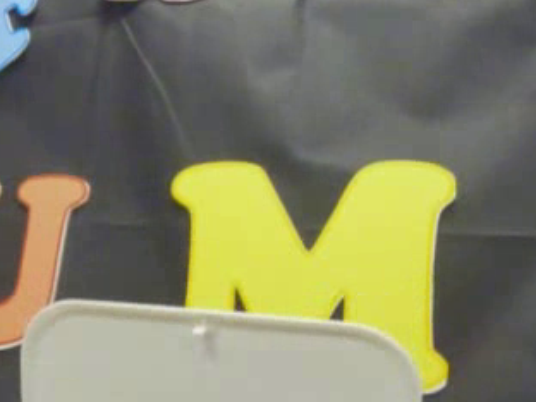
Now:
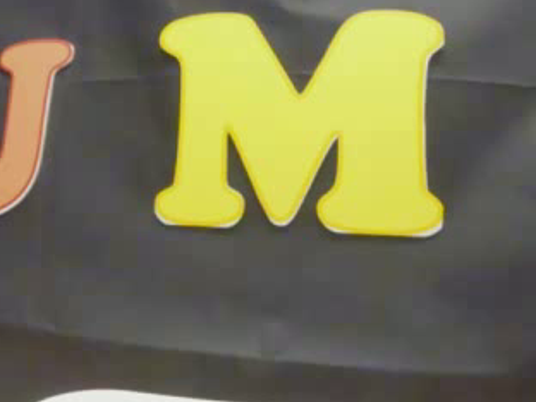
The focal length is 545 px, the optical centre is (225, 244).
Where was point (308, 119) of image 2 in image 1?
[315, 277]
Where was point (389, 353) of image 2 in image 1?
out of view
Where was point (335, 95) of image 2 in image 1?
[343, 253]
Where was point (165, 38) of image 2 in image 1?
[177, 186]
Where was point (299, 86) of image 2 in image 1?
[308, 243]
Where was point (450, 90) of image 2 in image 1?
[461, 245]
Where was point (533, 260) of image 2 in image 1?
out of view
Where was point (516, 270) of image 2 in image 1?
out of view
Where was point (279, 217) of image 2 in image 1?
hidden
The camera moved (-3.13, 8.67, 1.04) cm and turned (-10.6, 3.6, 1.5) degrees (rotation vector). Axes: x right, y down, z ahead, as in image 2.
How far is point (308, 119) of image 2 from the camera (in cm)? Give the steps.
Same point in image 1: (315, 277)
Lens distortion: too large to triangulate
Depth by eye ≈ 61.8 cm
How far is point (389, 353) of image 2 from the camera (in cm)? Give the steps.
Same point in image 1: out of view, so can't triangulate
Depth by eye ≈ 61.4 cm
